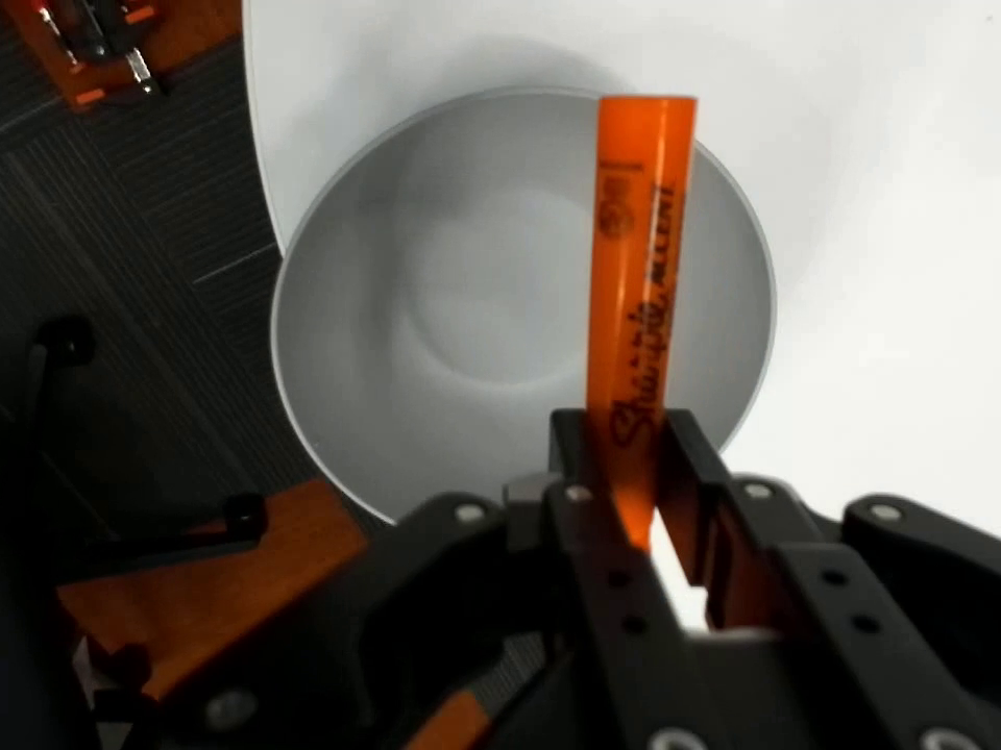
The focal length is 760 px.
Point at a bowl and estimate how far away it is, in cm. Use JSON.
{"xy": [486, 323], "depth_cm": 31.5}
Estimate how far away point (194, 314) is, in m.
1.111
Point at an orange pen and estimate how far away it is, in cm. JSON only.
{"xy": [639, 249], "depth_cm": 14.9}
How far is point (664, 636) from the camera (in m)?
0.086
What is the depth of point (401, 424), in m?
0.303
